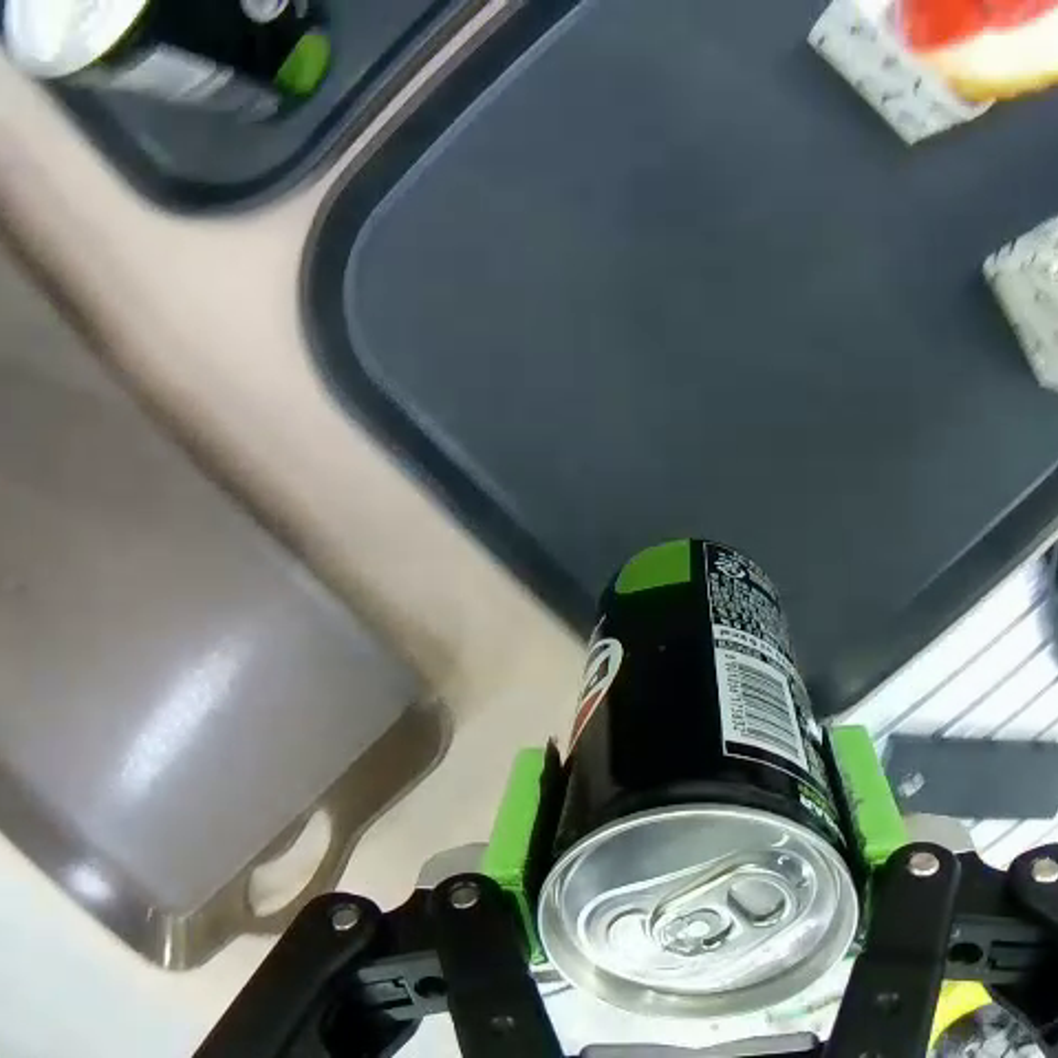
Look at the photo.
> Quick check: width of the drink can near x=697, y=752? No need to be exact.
5 cm
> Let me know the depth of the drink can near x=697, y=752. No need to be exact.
12 cm.
